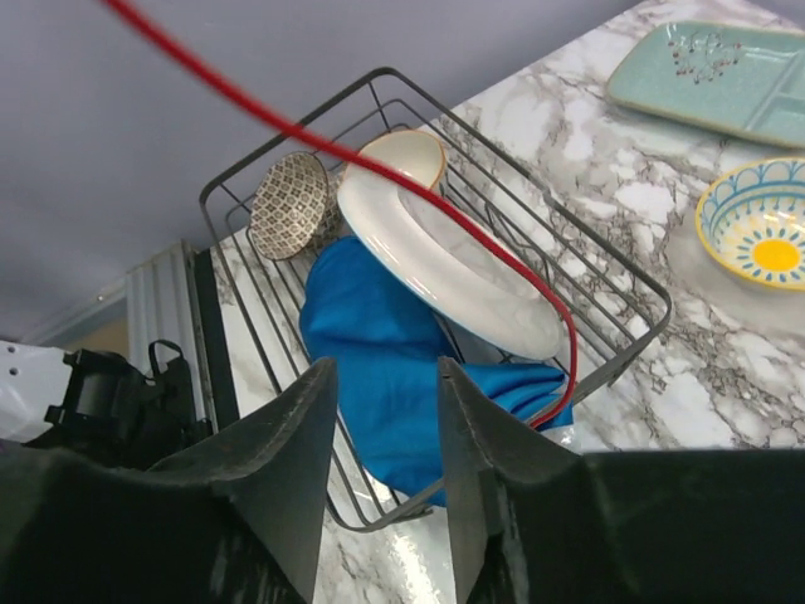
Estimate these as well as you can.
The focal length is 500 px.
**What is the projected distance from the fingertips to the dish rack @ [619, 307] along the approach direction? Roughly is fine. Tell me briefly.**
Approx. 19 cm.

**What's the fingertip-to-target distance if the target is the small patterned bowl @ [750, 214]? Roughly is fine. Answer in a sentence.**
It measures 40 cm.

**The gripper needs to line up with the dish rack @ [619, 307]; what side-to-side move does that take? Roughly is fine. Answer in a sentence.**
I'd say 19 cm to the right.

